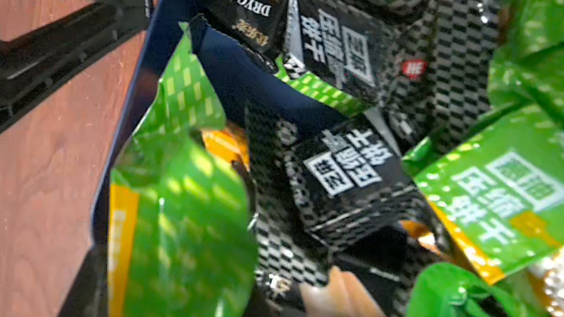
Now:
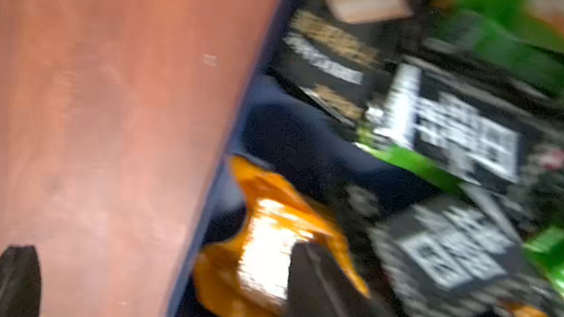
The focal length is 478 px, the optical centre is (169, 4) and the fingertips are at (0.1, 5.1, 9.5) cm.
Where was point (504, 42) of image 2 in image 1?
out of view
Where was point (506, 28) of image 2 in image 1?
out of view
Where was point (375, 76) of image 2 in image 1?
[280, 8]
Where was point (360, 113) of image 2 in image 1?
[272, 42]
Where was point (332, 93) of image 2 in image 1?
[249, 26]
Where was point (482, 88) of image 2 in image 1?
[341, 0]
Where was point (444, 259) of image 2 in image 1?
[336, 172]
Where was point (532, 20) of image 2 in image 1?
out of view
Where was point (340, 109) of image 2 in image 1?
[255, 40]
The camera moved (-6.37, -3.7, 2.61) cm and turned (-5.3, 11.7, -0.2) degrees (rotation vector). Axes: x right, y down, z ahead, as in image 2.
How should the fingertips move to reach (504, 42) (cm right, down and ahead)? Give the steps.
In image 1: out of view, so can't triangulate
Estimated depth ≈ 14.6 cm
Right of the camera = (x - centre x) × depth / focal length = (504 - 169) × 14.6 / 478 = 10.2 cm
Down from the camera = (y - centre y) × depth / focal length = (42 - 4) × 14.6 / 478 = 1.2 cm
From the fingertips = (right, down, depth) - fingertips = (10.2, 1.2, 14.6) - (0.1, 5.1, 9.5) = (10.1, -3.9, 5.1) cm
Between the fingers? no
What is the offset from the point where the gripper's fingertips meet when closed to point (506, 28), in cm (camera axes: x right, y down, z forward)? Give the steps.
In image 1: out of view, so can't triangulate
Estimated depth ≈ 14.6 cm
Right of the camera = (x - centre x) × depth / focal length = (506 - 169) × 14.6 / 478 = 10.3 cm
Down from the camera = (y - centre y) × depth / focal length = (28 - 4) × 14.6 / 478 = 0.7 cm
From the fingertips = (right, down, depth) - fingertips = (10.3, 0.7, 14.6) - (0.1, 5.1, 9.5) = (10.2, -4.4, 5.1) cm
Between the fingers? no
